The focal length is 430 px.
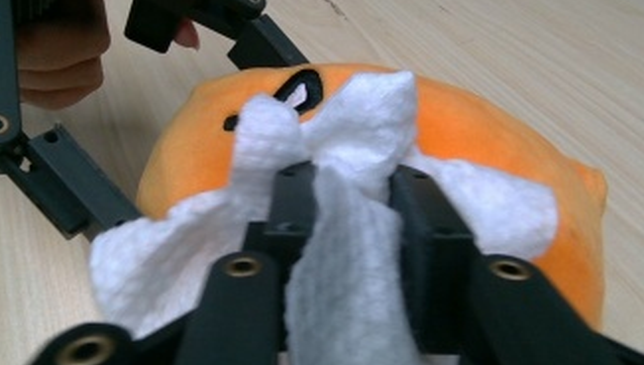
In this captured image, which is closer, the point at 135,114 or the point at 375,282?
the point at 375,282

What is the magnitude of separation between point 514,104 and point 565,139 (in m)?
0.04

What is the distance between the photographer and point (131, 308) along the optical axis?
0.08m

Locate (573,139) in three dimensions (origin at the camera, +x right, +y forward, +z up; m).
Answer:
(0.146, 0.253, 0.025)

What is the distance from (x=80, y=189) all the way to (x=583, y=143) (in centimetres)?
25.8

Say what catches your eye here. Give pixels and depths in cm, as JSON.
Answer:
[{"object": "white wipe", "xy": [337, 306], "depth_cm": 6.8}]

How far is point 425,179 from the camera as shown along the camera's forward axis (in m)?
0.09

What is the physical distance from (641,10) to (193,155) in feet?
1.38

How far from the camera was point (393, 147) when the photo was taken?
3.73 inches

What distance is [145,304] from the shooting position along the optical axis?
3.35 inches

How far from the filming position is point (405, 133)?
0.10 metres

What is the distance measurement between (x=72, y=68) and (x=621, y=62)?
34.7 cm

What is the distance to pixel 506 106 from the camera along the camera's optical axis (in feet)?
0.88

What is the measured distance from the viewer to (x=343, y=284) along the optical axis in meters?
0.07

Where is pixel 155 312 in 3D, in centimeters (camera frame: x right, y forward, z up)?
(-3.4, 8.6, -2.6)

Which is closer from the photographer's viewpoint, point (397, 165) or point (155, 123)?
point (397, 165)

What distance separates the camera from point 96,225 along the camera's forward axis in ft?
0.36

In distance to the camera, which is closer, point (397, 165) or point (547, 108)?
point (397, 165)
